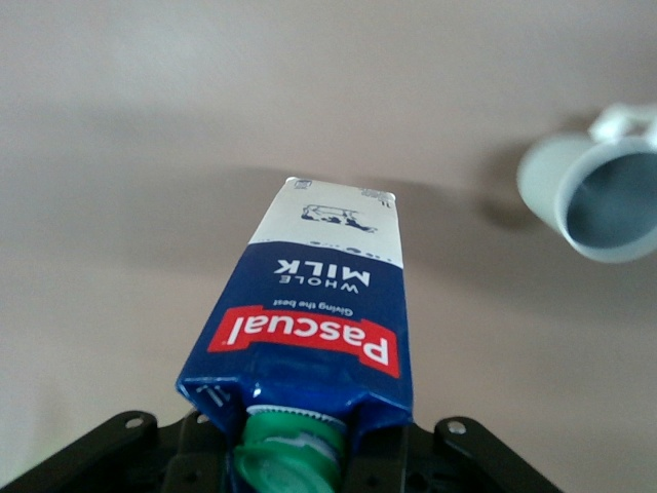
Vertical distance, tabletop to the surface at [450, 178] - 0.000m
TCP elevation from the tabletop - 0.253m
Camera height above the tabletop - 0.383m
